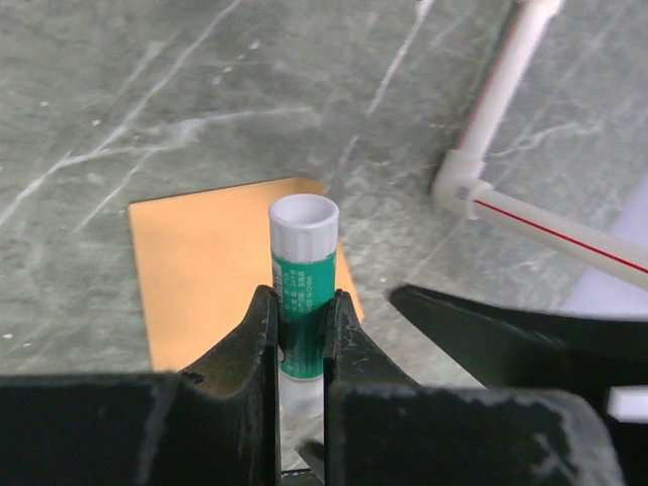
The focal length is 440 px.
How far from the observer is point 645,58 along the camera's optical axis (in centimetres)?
54.0

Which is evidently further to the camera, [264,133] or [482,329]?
[264,133]

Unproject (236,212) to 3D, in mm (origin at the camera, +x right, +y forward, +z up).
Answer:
(-57, 286, 20)

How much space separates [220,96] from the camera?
0.824ft

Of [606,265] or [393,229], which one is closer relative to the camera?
[606,265]

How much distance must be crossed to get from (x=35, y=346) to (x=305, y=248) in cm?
21.6

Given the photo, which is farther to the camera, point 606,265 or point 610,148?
point 610,148

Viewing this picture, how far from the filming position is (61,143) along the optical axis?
0.215 m

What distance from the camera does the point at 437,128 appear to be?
36.9 cm

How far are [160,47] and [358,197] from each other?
0.589 ft

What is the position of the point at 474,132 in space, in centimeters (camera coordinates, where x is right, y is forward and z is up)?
(12.7, 36.5, 9.3)

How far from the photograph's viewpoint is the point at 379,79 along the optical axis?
311 mm

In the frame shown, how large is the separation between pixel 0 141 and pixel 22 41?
0.046 m

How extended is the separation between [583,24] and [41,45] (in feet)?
1.552

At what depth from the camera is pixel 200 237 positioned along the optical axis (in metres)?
0.278

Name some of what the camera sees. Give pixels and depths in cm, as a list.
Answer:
- green glue stick (304, 270): 11.9 cm

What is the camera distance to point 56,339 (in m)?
0.254

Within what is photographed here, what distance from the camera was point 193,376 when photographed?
0.074 m
